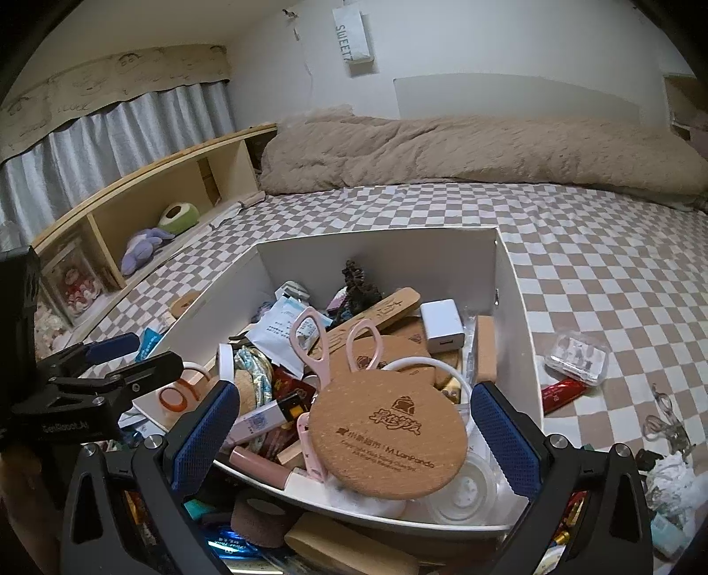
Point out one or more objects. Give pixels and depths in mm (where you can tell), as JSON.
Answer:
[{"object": "round cork coaster", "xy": [390, 435], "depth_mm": 136}, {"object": "red packet", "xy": [564, 391], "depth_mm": 192}, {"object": "clear plastic case", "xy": [575, 356]}, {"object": "box", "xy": [376, 247], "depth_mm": 300}]

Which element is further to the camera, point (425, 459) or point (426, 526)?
point (425, 459)

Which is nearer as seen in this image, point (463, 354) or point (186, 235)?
point (463, 354)

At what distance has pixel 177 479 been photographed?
0.170 ft

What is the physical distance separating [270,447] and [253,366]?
6.9cm

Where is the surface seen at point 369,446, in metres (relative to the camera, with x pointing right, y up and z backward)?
(0.007, -0.074, -0.129)

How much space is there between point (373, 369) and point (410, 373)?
3.6 centimetres

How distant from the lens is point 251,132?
920 mm

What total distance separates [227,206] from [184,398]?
957mm

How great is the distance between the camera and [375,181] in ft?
2.787

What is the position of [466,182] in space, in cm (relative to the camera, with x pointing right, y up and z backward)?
(34.3, 38.1, -74.7)

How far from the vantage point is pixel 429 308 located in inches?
10.04

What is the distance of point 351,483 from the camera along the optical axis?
4.30 inches

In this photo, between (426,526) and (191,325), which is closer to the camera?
(426,526)

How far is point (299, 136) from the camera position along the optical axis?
2.932 ft

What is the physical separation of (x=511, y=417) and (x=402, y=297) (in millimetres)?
215

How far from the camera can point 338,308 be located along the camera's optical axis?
1.032ft

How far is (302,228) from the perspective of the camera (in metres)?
0.663
